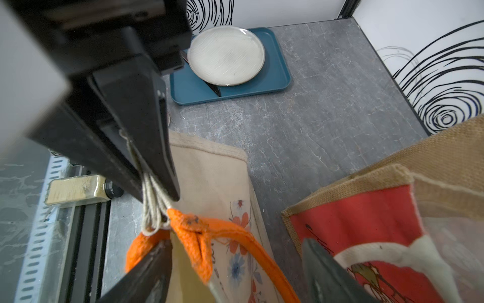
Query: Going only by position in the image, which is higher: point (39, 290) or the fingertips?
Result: the fingertips
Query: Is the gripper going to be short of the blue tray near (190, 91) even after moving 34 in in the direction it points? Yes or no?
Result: no
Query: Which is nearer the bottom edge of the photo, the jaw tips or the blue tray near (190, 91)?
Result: the jaw tips
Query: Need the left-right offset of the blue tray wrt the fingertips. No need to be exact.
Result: left 5 in
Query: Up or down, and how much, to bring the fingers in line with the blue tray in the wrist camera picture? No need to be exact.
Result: up 1 in
